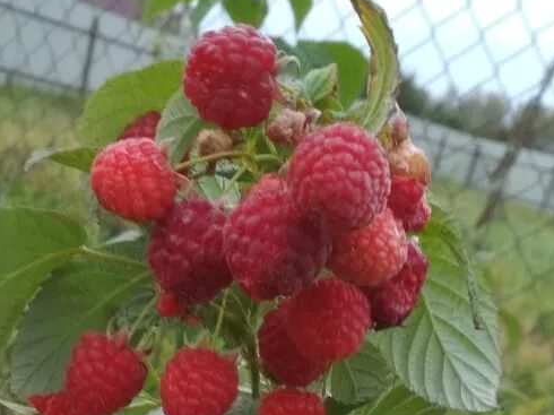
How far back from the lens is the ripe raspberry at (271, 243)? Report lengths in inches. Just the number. 12.6
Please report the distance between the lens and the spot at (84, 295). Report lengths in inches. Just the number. 15.2
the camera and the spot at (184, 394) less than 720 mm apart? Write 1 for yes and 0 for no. 1
